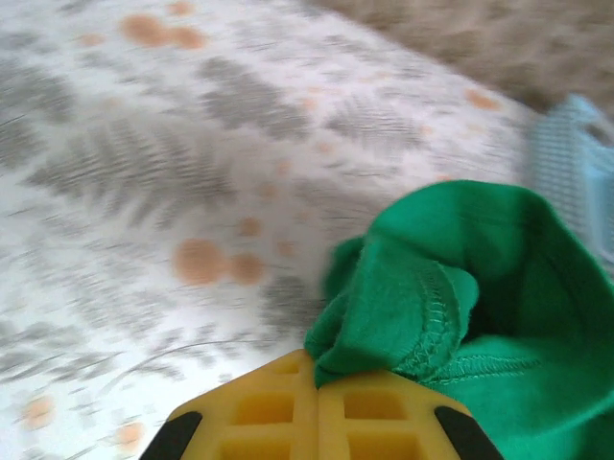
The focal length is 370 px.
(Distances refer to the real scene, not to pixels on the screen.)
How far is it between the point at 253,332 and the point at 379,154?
0.864 ft

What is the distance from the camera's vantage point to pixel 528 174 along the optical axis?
1.974ft

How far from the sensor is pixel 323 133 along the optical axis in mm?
425

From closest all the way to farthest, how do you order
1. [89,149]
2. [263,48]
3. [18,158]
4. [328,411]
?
[328,411], [18,158], [89,149], [263,48]

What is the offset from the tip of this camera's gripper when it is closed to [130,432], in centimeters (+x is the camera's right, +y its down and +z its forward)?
(-12.2, 10.2, 15.5)

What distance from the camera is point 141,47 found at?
354mm

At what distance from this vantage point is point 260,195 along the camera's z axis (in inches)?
14.13

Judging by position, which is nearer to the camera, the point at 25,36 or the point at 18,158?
the point at 18,158

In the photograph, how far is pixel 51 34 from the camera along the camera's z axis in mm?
318

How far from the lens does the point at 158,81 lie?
0.35 meters

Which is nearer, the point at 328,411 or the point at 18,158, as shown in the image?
the point at 328,411

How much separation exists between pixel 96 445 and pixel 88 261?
0.12 m

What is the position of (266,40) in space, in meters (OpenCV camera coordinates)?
(-0.051, -0.222, 0.434)

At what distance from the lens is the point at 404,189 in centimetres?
45.5

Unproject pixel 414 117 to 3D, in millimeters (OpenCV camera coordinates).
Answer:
(145, -157, 515)

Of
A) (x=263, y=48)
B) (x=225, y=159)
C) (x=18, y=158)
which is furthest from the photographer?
(x=263, y=48)

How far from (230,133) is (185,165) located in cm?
6.0

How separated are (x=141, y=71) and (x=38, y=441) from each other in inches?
11.88

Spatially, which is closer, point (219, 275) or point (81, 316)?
point (81, 316)

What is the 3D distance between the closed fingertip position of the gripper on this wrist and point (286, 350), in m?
0.23

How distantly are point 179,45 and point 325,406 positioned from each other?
0.40 meters

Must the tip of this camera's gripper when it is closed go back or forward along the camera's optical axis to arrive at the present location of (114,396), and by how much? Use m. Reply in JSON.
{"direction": "forward", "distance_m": 0.158}

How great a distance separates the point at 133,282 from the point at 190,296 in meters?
0.04

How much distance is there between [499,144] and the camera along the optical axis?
595mm

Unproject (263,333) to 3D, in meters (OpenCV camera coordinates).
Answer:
(-0.040, 0.086, 0.314)

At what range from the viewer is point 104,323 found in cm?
26.4

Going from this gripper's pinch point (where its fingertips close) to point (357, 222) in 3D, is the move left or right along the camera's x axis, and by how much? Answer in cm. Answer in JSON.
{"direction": "right", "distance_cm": 4.9}
